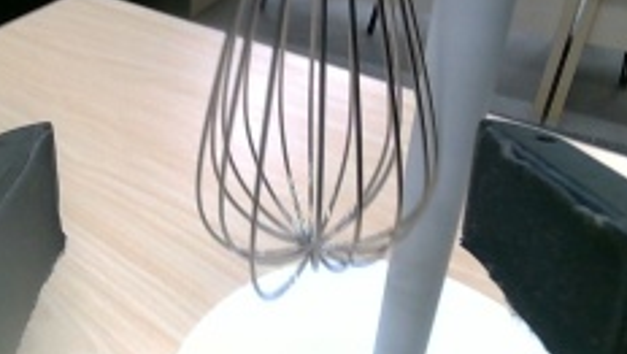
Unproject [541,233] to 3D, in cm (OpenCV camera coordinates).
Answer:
(3.1, 0.7, 8.8)

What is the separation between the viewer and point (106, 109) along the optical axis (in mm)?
495

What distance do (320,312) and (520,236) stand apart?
25.2cm

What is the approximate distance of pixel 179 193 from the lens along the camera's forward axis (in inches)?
16.43

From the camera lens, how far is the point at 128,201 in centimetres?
40.8

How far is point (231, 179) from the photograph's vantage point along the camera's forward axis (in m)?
0.436

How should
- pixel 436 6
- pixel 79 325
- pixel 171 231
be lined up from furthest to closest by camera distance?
pixel 171 231 → pixel 79 325 → pixel 436 6

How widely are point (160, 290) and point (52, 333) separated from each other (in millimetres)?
66

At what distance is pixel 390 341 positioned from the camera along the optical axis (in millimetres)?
229

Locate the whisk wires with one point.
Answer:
[322,68]

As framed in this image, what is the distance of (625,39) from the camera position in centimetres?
143.9

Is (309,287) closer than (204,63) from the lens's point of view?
Yes

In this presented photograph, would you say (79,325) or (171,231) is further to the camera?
(171,231)

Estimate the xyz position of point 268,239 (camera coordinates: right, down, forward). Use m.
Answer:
(-0.031, 0.041, 0.394)

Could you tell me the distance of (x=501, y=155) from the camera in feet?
0.312

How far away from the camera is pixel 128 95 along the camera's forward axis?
51.3 cm

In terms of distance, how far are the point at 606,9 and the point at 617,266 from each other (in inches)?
60.12

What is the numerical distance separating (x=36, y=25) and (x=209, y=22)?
1540mm
